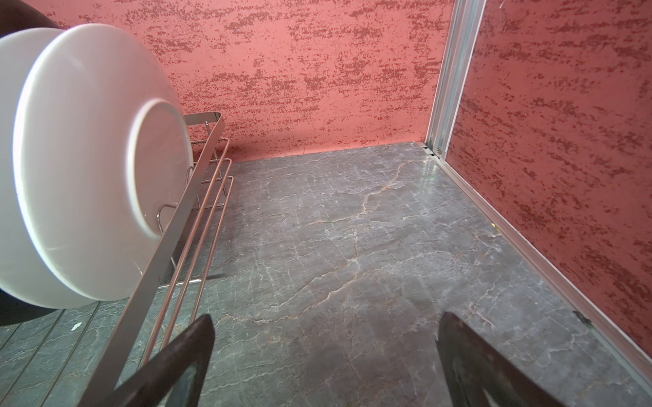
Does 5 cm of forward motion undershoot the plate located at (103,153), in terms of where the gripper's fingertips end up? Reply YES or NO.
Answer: YES
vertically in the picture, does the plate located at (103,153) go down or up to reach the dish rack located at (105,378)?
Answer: down
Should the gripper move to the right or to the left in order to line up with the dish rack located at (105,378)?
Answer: left
